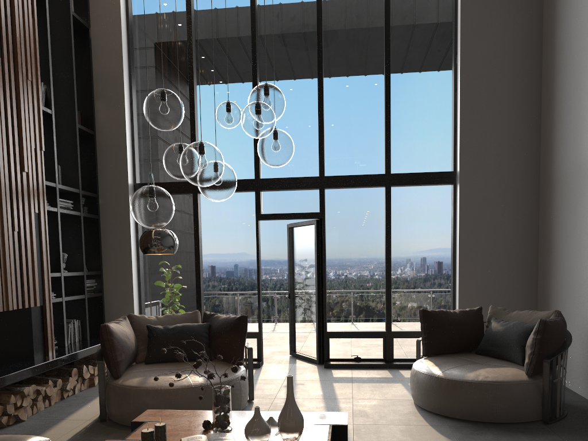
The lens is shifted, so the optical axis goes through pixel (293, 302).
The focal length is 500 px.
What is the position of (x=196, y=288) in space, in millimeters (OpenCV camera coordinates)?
(-1341, -189, 6884)

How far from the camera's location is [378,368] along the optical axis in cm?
656

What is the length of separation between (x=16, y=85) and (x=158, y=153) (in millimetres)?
2199

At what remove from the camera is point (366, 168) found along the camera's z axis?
6610 mm

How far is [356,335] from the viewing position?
6.70m

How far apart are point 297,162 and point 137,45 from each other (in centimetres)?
270

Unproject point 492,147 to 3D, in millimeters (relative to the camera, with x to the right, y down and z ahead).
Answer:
(2433, -1894, 6163)

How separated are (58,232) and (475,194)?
16.5 ft

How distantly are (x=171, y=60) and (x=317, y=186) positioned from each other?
2638 millimetres

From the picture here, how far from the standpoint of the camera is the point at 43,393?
16.3 ft

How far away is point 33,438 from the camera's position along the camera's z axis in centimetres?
302

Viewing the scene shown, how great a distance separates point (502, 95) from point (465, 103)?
438mm

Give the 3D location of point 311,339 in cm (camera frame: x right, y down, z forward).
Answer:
(25, 53, 708)

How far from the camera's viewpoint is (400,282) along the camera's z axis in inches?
263

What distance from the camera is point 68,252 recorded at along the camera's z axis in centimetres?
636

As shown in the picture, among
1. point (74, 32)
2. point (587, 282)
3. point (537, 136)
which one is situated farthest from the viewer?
point (74, 32)

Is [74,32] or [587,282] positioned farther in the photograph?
[74,32]

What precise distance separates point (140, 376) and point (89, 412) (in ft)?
2.58

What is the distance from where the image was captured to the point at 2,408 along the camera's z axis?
4403 mm

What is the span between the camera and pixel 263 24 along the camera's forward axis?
6.60 m

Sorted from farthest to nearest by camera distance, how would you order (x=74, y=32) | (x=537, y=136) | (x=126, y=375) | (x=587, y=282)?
(x=74, y=32) > (x=537, y=136) > (x=587, y=282) > (x=126, y=375)

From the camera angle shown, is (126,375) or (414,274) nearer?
(126,375)

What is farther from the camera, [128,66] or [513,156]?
[128,66]
